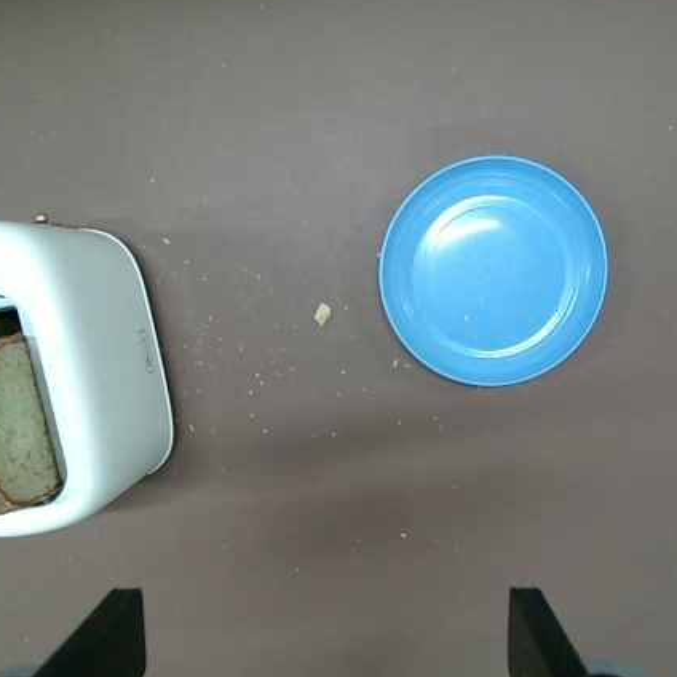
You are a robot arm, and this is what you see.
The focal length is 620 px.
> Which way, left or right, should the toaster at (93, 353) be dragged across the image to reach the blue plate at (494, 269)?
right
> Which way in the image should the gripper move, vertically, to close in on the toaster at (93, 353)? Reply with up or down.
up
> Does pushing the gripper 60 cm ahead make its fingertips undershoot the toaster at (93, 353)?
no
